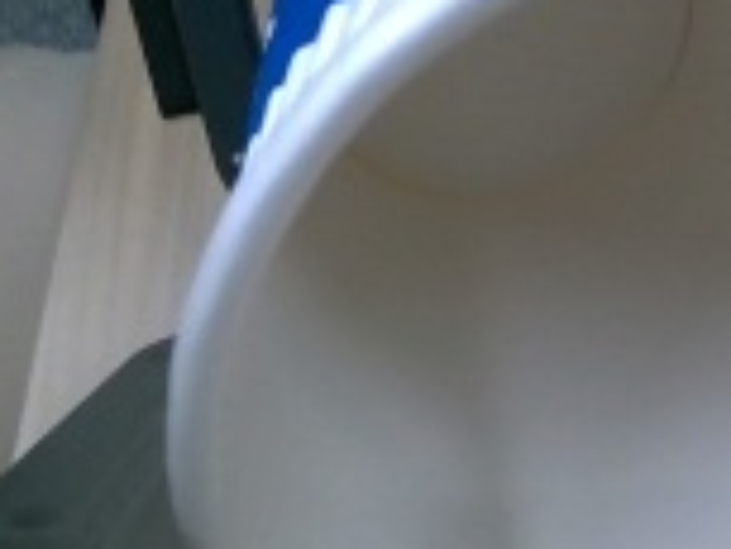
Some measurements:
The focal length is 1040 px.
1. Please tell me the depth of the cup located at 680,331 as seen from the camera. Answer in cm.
11.2 cm
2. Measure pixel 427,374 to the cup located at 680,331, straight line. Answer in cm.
2.9 cm
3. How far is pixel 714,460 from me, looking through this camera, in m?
0.099 m
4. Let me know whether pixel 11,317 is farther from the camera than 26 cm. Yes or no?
yes
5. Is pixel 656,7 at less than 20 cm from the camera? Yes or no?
yes
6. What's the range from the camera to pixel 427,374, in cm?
10.9 cm
